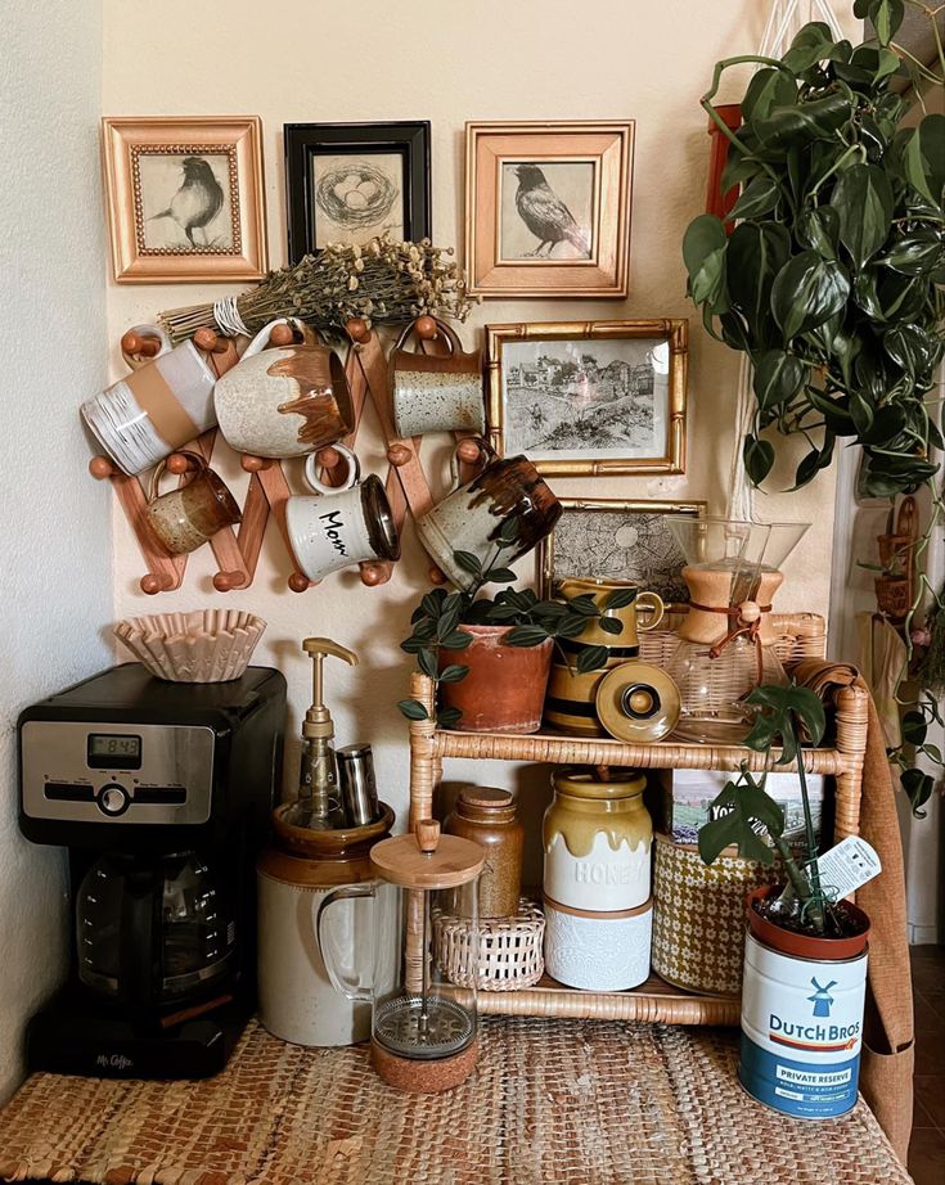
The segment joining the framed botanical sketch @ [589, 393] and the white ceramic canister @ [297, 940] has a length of 0.6 metres.
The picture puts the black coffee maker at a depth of 1.2 metres.
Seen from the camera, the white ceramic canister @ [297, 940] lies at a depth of 1.2 metres.
